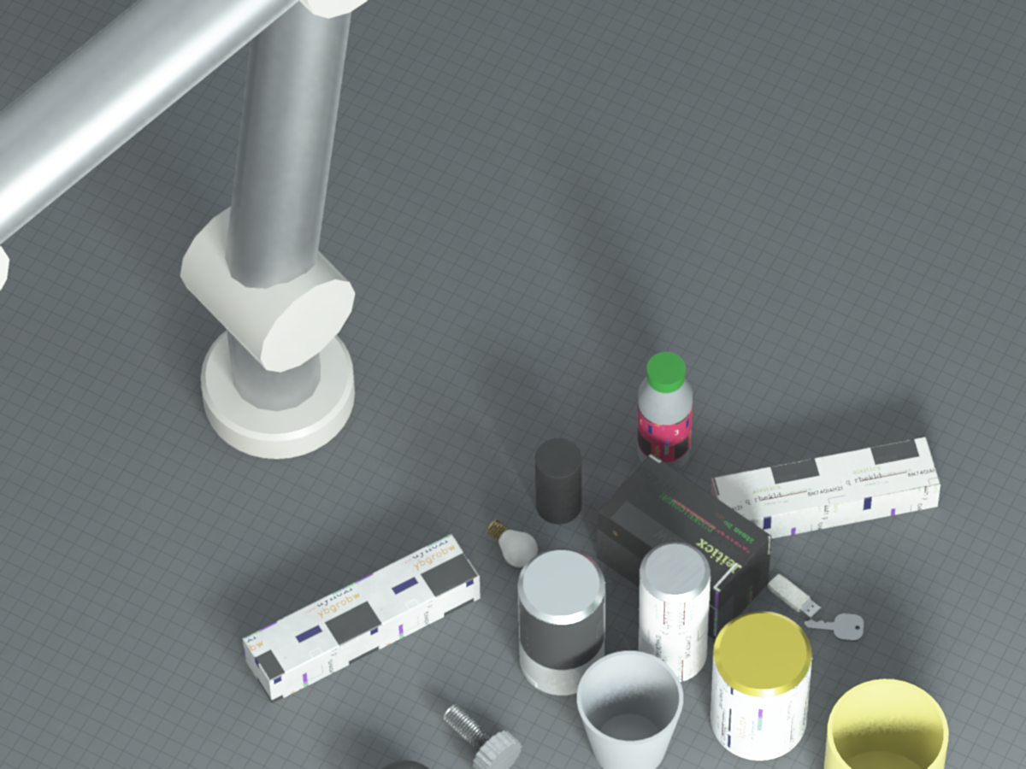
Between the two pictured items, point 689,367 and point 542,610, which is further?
point 689,367

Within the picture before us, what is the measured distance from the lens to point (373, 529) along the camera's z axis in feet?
12.21

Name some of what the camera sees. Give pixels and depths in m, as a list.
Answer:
- box (361, 618): 3.637 m
- can (760, 685): 3.518 m

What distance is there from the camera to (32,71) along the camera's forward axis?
13.011 ft

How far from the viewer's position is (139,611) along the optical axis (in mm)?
3685

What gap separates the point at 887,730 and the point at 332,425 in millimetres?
517

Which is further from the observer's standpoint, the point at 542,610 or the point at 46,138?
the point at 542,610

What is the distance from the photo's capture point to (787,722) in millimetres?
3563

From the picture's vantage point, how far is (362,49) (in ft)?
13.03

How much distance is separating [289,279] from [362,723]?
0.35 m

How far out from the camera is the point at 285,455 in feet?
12.31

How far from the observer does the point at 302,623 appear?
11.927 ft

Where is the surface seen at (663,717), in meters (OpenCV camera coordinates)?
(0.115, 0.256, 3.603)

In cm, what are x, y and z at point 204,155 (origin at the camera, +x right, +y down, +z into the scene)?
(-25.7, -19.1, 391.7)

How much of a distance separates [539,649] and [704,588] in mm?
141

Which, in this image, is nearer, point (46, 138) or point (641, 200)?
point (46, 138)

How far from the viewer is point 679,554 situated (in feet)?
11.65

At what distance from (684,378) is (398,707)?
339 millimetres
